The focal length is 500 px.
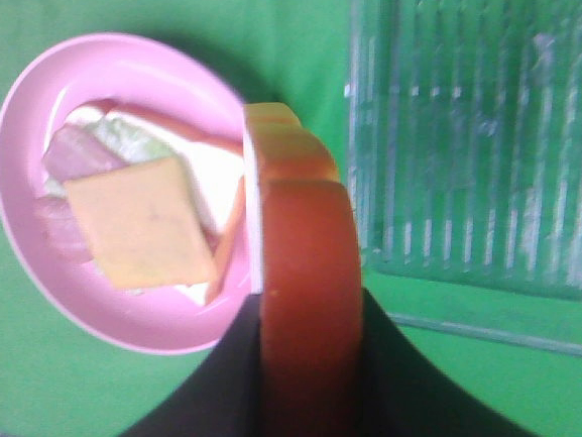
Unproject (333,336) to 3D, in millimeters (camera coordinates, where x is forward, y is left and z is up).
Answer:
(86, -7, -20)

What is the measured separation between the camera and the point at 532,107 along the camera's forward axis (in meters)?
0.260

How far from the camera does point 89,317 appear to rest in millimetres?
360

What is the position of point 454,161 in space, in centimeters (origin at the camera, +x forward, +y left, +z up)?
(27.9, -9.1, 3.1)

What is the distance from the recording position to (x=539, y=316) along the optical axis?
286 millimetres

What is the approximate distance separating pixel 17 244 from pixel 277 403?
0.327 meters

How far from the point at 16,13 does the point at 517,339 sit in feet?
1.256

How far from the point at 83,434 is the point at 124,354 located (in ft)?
0.311

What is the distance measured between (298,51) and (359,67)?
0.038 m

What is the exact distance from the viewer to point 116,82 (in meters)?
0.326

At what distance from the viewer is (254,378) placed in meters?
0.084

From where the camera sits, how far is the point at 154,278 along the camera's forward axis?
1.098ft

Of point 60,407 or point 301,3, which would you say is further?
point 60,407

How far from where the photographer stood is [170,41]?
12.41 inches

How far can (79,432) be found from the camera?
0.432m

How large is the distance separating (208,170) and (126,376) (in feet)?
0.634

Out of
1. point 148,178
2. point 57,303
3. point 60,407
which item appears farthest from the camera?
point 60,407

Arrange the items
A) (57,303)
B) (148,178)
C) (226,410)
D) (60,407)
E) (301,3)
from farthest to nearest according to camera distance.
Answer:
1. (60,407)
2. (57,303)
3. (148,178)
4. (301,3)
5. (226,410)

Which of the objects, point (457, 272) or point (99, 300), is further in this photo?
point (99, 300)

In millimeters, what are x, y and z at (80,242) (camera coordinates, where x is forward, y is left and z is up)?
(343, 141, -16)

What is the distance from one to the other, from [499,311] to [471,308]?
1.5cm

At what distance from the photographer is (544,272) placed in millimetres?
278

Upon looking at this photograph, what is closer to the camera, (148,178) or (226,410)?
(226,410)
